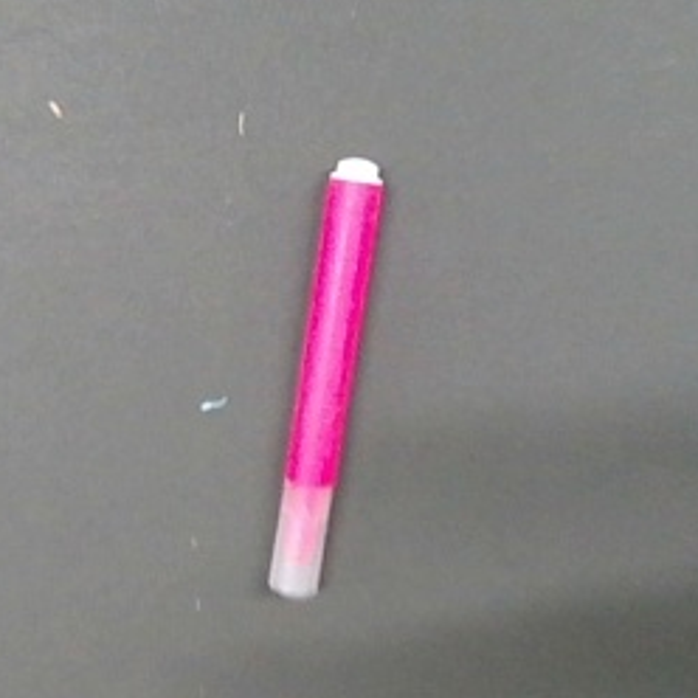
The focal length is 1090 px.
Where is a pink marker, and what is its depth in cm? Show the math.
Pixel: (356, 192)
Edges: (294, 598), (360, 158)
Size in the image = √((360 - 294)² + (598 - 158)²) = 445 px
Physical size ≈ 13.8 cm
Depth = focal length × physical size / size in the image = 1090 × 13.8 / 445 = 33.8 cm
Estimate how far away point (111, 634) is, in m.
0.36
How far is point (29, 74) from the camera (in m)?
0.32
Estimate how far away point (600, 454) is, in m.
0.35
